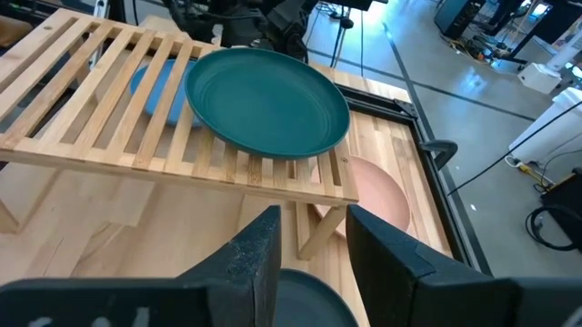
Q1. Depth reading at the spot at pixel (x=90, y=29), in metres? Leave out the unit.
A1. 0.41

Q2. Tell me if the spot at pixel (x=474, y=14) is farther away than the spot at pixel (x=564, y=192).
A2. Yes

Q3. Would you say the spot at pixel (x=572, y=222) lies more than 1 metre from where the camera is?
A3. Yes

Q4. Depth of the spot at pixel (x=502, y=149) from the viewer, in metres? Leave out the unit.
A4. 2.63

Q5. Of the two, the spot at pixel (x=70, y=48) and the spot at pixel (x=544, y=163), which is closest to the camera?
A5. spot at pixel (x=70, y=48)

